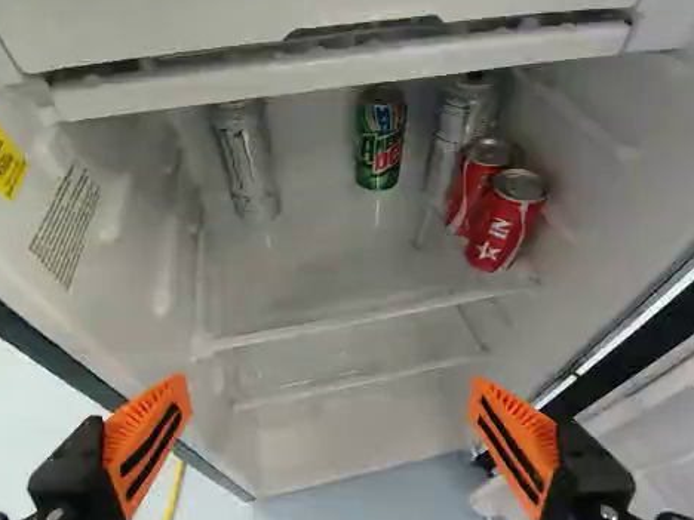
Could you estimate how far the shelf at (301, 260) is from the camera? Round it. about 63 centimeters
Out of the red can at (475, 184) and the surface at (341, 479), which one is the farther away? the surface at (341, 479)
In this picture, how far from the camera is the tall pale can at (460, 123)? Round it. about 43 centimeters
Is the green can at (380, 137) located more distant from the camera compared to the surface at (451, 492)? nope
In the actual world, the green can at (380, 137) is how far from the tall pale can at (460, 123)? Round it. about 10 centimeters
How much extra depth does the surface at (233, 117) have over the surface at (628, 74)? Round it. about 10 centimeters
